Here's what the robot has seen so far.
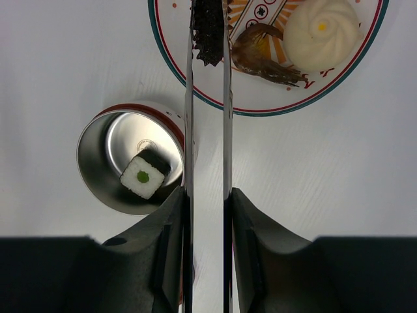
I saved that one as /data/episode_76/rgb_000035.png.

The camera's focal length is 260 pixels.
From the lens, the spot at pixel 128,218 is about 13.0 in away.
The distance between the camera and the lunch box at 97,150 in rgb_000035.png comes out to 10.8 in.
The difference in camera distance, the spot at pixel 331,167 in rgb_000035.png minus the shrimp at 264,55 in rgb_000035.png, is 1.5 in.
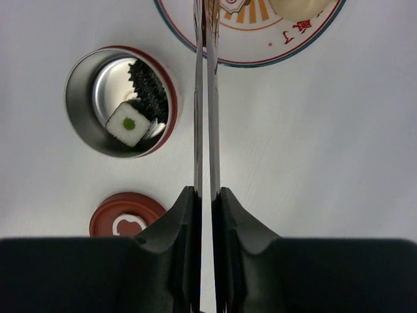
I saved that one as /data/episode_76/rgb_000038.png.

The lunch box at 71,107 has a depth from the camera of 10.3 in.
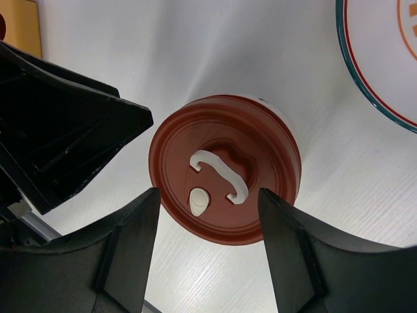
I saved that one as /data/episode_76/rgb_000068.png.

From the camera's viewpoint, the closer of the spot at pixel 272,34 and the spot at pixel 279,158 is the spot at pixel 279,158.
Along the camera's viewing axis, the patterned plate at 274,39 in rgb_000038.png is 10.4 in out.
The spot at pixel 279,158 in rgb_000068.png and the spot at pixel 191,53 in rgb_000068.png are 5.2 in apart.
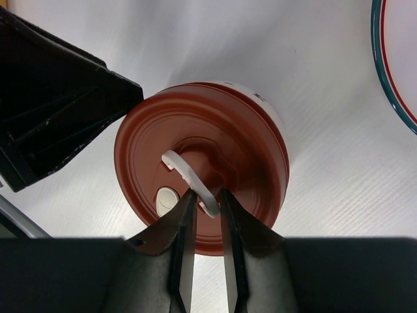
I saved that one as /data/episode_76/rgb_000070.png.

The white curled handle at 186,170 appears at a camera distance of 5.3 in.
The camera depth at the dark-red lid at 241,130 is 5.1 in.
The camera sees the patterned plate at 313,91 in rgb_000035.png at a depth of 9.3 in.
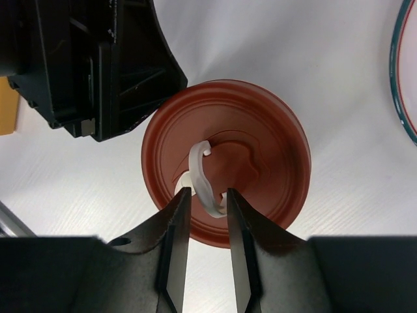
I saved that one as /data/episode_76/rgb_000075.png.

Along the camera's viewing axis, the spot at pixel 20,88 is 4.9 in out.
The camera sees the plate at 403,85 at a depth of 6.8 in.
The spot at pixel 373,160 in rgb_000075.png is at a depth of 8.0 in.
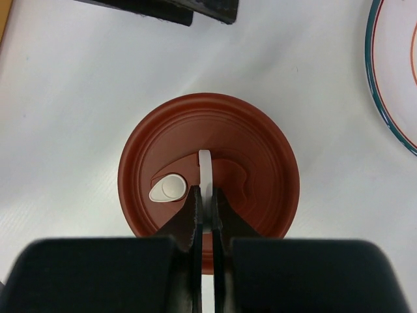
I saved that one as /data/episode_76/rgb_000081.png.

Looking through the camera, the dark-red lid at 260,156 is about 5.6 in away.
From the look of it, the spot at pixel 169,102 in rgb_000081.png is 6.0 in from the camera.
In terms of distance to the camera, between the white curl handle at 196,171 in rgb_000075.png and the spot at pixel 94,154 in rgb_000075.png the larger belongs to the spot at pixel 94,154 in rgb_000075.png.
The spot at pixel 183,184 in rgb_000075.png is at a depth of 6.7 in.
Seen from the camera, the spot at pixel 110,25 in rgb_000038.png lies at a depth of 11.0 in.
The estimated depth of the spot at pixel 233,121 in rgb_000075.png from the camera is 6.0 in.
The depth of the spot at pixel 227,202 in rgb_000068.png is 7.4 in.
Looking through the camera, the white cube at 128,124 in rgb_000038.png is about 11.2 in away.
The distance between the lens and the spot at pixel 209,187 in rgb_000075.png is 5.8 in.
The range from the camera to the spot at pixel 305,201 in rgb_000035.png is 11.6 in.
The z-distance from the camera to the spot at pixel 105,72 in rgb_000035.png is 10.6 in.
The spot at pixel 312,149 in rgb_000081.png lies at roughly 8.2 in from the camera.
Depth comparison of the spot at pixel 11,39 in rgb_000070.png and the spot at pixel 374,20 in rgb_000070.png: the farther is the spot at pixel 374,20 in rgb_000070.png.
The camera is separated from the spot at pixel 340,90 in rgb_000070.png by 6.9 in.
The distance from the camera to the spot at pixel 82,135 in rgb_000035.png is 9.4 in.
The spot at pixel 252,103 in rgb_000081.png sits 8.3 in from the camera.
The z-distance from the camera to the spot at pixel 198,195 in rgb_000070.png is 5.3 in.
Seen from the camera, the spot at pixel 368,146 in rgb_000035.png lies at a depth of 10.4 in.
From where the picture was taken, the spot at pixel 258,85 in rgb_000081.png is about 8.2 in away.
